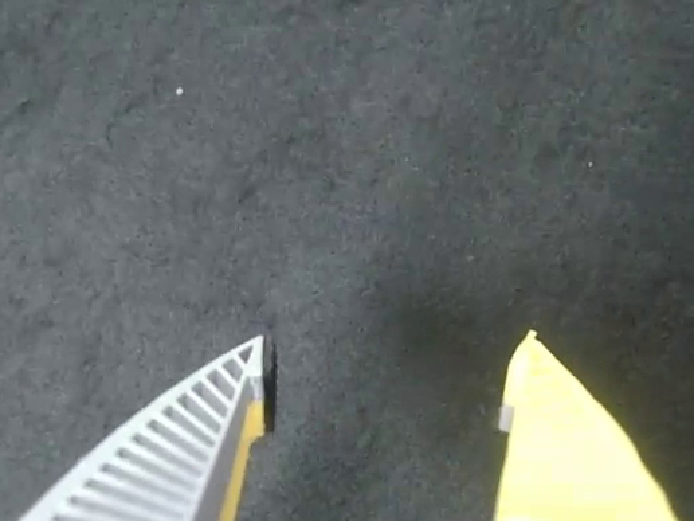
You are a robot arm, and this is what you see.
Range to the spot at (521,516)? Answer in meters.
Answer: ~0.083 m
dist the spot at (521,516) to the spot at (596,321)? Answer in meters.
Answer: ~0.102 m
Is distance camera to the spot at (406,184) smaller than 0.078 m? Reply YES or NO.
Answer: NO
How far is the spot at (596,321) from me, looking through this camera? Answer in meters.
Answer: ~0.173 m
The spot at (101,438): less than 0.36 m from camera? Reply YES or NO.
Answer: YES
